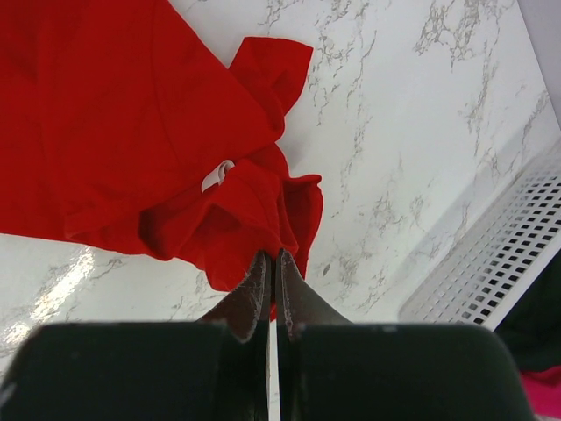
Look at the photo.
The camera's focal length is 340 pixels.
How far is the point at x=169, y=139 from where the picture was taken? 23 centimetres
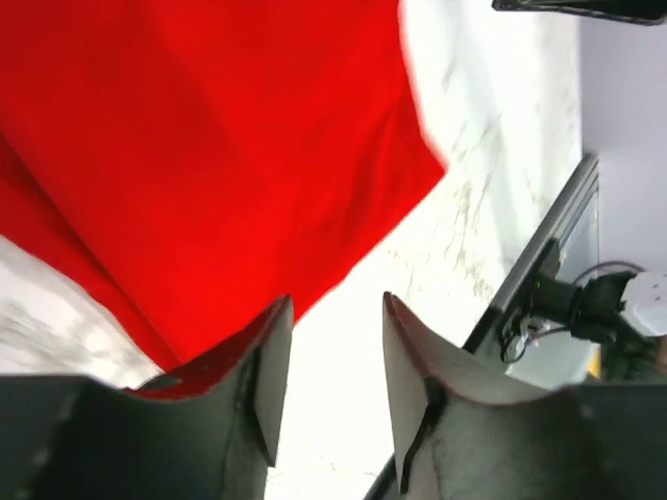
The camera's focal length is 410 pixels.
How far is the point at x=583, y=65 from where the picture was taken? 64 centimetres
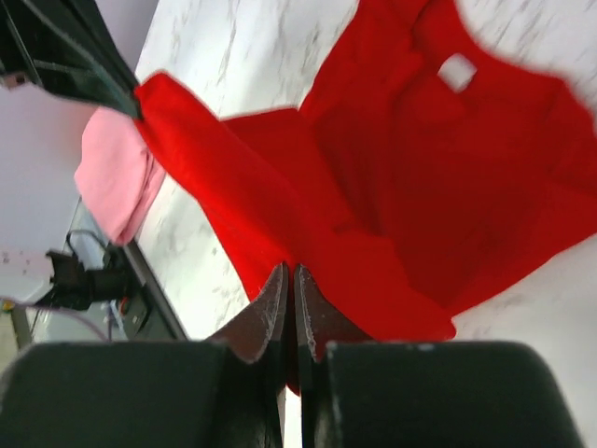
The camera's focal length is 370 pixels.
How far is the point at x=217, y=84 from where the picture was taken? 52 centimetres
